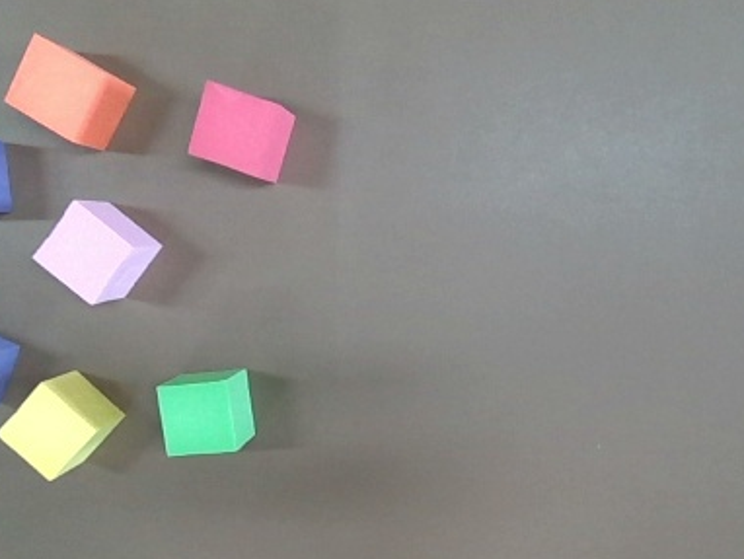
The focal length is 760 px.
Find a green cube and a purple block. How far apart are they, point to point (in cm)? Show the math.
Green cube: pixel (207, 408), depth ~ 62.2 cm
Purple block: pixel (98, 252), depth ~ 60.0 cm
Offset across the image ~ 15.0 cm
Depth offset = 62.2 - 60.0 = 2.2 cm
Distance = sqrt(offset across the image**2 + depth offset**2) = sqrt(15.0**2 + 2.2**2) = 15.2 cm
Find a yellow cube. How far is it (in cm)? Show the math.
Location: (63, 417)
Edge pixels: (27, 460), (94, 386)
Size in pixels = sqrt((94 - 27)**2 + (460 - 386)**2) = 100 px
Actual size ~ 8.1 cm
Distance = focal length * actual size / size in pixels = 760 * 8.1 / 100 = 61.6 cm
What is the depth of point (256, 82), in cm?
63.5
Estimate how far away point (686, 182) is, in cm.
64.0
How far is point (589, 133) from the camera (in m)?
0.635
